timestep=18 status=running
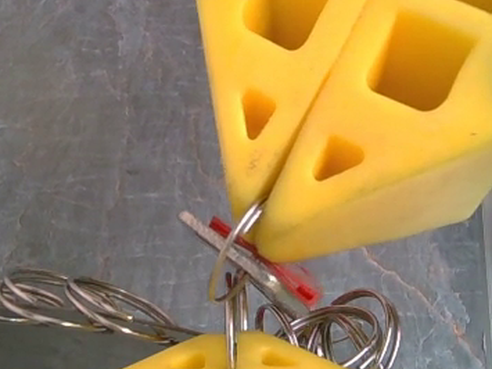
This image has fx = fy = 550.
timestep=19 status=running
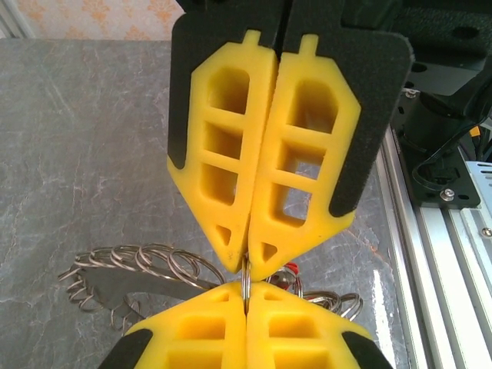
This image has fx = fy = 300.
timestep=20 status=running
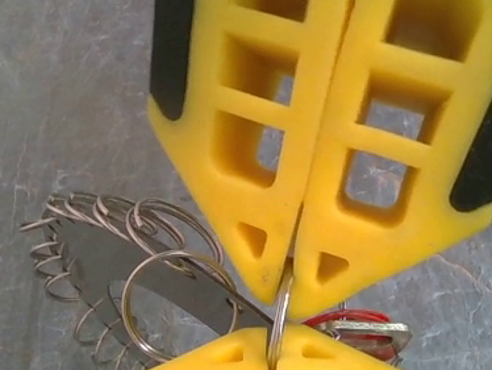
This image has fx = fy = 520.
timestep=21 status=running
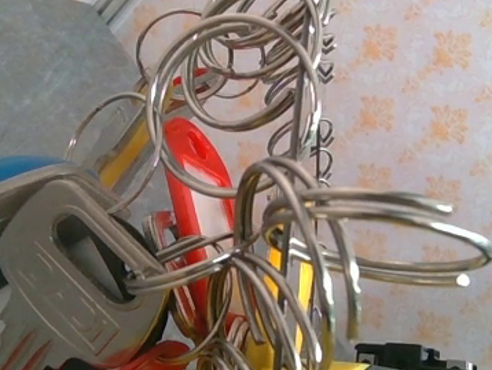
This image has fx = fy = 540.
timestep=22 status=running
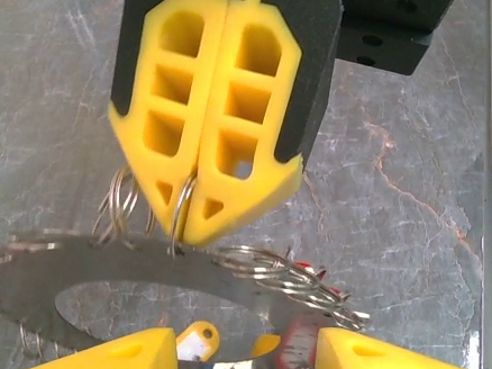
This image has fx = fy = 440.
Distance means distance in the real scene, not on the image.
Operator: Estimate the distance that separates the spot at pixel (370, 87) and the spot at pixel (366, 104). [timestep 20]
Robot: The distance is about 0.3 centimeters.
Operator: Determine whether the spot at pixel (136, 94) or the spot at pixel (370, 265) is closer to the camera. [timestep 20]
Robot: The closer one is the spot at pixel (370, 265).
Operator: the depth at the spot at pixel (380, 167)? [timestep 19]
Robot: That's 37.0 centimeters.
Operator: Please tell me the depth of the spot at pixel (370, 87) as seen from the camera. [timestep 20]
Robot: The depth is 7.0 centimeters.
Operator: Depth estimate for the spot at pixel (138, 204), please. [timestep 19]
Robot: That's 35.0 centimeters.
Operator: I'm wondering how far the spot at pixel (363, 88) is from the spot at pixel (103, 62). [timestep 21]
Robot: The distance is about 35.7 centimeters.
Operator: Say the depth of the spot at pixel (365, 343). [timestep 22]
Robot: That's 8.2 centimeters.
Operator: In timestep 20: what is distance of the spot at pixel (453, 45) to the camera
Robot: I'd estimate 6.8 centimeters.
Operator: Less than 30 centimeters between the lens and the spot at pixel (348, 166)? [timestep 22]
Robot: nope
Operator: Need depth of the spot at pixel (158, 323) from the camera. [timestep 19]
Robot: Maybe 6.7 centimeters.
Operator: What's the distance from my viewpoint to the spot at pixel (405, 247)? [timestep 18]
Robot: Somewhere near 34.6 centimeters.
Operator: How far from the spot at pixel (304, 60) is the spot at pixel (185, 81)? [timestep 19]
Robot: Close to 3.0 centimeters.
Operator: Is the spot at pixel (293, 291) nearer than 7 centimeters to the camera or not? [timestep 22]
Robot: nope
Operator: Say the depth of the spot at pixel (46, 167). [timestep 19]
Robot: Looks like 39.2 centimeters.
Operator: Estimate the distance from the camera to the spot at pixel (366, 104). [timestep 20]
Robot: Somewhere near 7.2 centimeters.
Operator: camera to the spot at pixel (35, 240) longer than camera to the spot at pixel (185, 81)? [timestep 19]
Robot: yep
